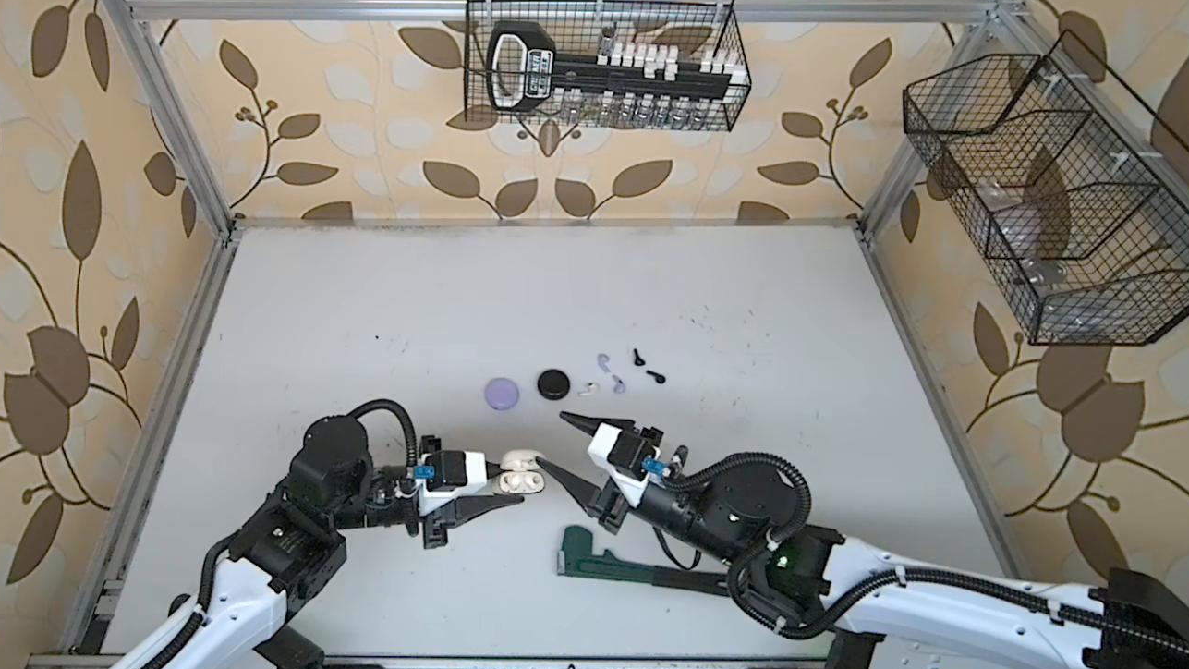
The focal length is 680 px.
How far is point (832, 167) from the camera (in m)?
1.172
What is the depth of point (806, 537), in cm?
60.5
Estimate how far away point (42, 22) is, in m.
0.804
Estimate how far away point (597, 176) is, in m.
1.181
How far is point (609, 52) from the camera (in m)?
0.826
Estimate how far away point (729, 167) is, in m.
1.171
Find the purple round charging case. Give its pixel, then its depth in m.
(500, 394), 1.004 m
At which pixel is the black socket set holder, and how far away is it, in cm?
(622, 82), 84.4 cm
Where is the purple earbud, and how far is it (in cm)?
(604, 358), 104.2 cm
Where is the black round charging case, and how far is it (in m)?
(553, 384), 1.006 m
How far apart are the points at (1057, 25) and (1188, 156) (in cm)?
28.7
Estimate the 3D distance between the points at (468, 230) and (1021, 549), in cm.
93.2
